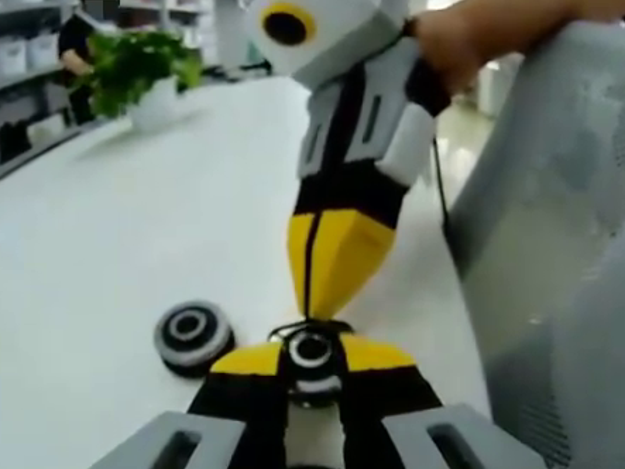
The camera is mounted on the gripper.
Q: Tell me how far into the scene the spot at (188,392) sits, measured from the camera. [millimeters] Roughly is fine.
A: 128
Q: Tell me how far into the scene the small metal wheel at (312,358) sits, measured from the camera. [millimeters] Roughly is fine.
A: 126
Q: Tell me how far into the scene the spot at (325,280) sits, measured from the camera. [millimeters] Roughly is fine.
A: 121
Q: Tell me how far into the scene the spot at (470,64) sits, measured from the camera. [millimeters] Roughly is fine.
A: 157
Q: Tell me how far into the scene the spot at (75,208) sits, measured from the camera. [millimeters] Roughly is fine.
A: 320
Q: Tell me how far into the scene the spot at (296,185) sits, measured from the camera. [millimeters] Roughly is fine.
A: 313
